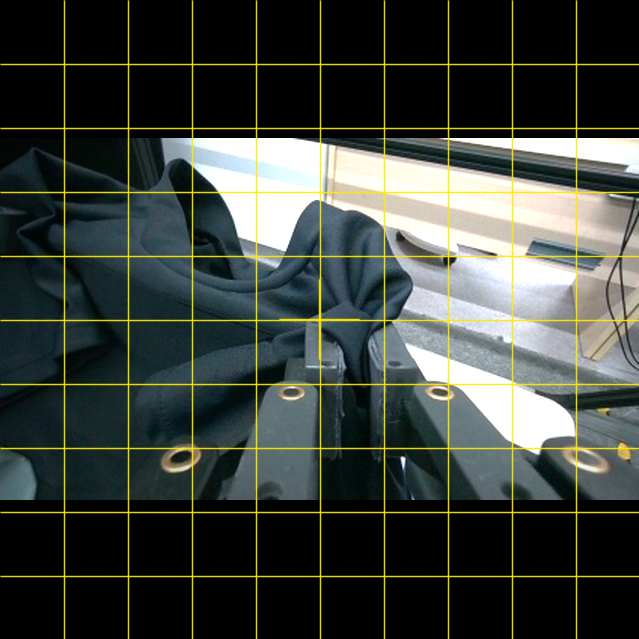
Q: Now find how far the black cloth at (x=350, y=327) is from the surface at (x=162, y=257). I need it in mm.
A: About 106 mm apart.
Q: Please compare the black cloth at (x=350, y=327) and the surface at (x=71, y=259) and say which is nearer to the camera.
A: The black cloth at (x=350, y=327), by the look of it.
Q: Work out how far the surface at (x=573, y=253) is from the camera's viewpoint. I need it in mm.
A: 1108 mm.
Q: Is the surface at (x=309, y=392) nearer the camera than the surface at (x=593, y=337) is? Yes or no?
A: Yes.
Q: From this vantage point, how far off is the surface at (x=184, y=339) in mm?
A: Roughly 157 mm from the viewpoint.
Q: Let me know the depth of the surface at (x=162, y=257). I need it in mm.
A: 153 mm.
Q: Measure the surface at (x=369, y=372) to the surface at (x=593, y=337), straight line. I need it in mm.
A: Looks like 1577 mm.
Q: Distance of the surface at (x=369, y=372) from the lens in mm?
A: The camera is 89 mm from the surface at (x=369, y=372).
